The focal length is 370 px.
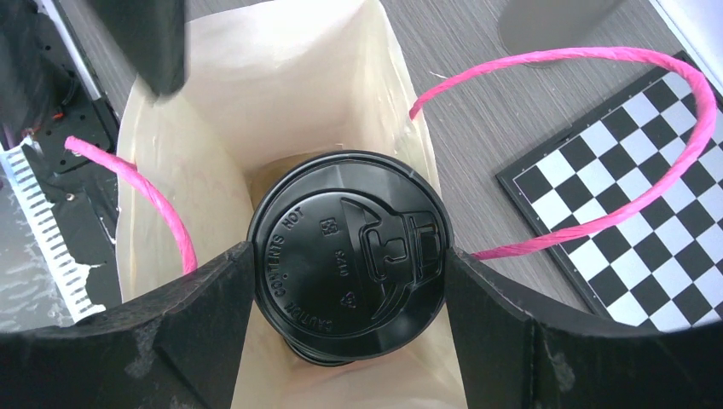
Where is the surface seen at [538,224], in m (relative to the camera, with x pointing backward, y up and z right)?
(-0.426, -0.018, 0.211)

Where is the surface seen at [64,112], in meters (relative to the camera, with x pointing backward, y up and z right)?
(-0.427, 0.114, -0.342)

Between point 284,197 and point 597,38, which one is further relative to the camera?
point 597,38

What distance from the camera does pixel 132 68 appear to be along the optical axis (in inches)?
4.34

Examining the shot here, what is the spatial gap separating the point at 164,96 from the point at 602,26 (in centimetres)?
59.5

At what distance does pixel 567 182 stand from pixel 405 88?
0.339 metres

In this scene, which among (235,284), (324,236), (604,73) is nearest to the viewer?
(235,284)

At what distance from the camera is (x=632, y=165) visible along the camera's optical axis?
17.55 inches

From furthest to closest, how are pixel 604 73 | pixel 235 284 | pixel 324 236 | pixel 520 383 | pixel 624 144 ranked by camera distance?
pixel 604 73
pixel 624 144
pixel 324 236
pixel 235 284
pixel 520 383

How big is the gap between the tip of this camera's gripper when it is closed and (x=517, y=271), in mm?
350

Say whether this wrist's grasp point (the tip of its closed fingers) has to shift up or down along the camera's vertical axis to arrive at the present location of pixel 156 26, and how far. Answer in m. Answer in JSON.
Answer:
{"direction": "up", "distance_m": 0.069}

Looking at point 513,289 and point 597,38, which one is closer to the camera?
point 513,289

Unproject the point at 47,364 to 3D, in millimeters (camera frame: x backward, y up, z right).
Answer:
(-48, -21, -41)

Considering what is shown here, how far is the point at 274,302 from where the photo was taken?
14.5cm

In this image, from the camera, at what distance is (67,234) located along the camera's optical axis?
1.340 ft

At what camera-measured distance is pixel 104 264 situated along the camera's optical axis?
0.406 meters

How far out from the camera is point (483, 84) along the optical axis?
47.5 centimetres

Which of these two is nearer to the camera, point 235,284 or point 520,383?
point 520,383

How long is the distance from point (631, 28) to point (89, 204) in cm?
73.0

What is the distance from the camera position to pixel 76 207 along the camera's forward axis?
1.358ft

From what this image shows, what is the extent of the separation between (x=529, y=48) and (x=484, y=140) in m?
0.128

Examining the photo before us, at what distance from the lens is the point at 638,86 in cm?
46.7

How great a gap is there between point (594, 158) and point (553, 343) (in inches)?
18.27

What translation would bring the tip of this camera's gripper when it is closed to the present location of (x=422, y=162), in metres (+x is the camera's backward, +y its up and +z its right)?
(-0.036, 0.042, 0.036)

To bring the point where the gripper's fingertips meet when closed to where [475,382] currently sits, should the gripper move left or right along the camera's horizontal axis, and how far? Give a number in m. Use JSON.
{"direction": "right", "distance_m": 0.038}

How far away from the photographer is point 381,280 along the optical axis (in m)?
0.146

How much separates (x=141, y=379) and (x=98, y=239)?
423mm
